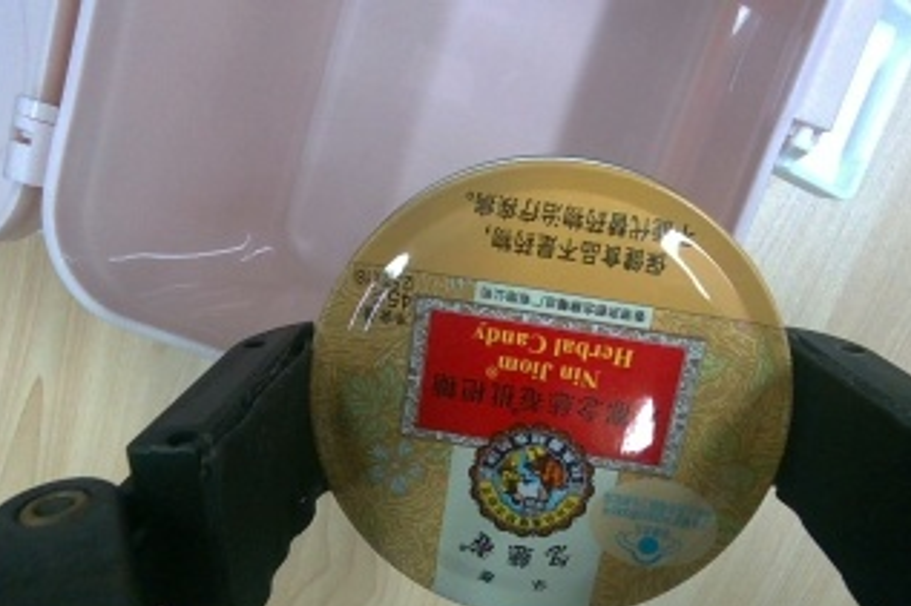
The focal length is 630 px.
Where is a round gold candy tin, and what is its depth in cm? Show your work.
Position in the image: (550, 366)
Opposite edges: (314, 389), (788, 389)
Size in the image = 788 - 314 = 474 px
Actual size ≈ 6.7 cm
Depth = focal length * actual size / size in the image = 630 * 6.7 / 474 = 8.9 cm
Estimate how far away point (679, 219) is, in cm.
8.0
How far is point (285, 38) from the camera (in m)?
0.22
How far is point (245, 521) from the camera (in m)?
0.07
